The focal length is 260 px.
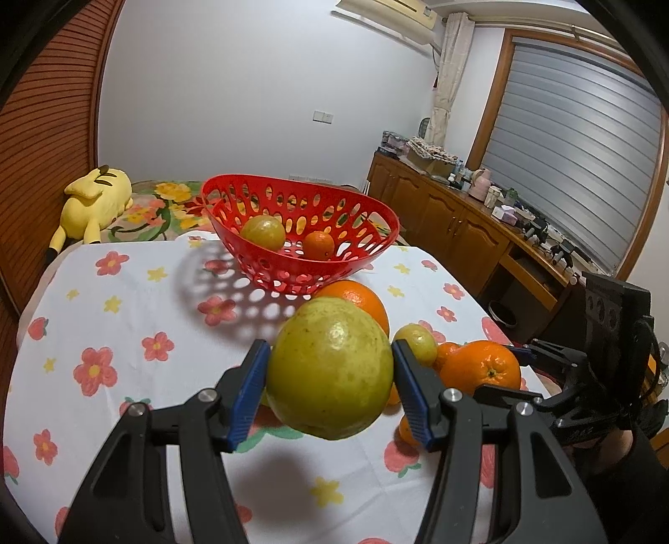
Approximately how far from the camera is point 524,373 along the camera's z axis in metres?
0.297

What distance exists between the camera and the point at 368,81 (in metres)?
1.726

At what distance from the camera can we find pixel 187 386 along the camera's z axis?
18.2 centimetres

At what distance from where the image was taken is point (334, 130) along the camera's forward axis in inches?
77.56

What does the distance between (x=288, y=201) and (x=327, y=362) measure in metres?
0.358

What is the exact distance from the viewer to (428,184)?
167.5cm

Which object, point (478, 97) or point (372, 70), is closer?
point (478, 97)

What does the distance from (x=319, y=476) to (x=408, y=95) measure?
8.735ft

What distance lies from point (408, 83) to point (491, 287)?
76.54 inches

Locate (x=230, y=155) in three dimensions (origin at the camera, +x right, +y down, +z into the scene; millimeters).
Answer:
(-819, -985, 1779)

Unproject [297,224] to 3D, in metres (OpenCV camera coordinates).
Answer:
(-0.059, -0.089, 0.420)

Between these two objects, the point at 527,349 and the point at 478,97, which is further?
the point at 478,97

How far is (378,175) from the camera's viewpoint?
2.214 metres

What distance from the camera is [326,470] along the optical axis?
0.159 meters

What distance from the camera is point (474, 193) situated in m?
1.588

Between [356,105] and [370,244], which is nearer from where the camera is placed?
[370,244]

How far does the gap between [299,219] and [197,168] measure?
72.41 inches
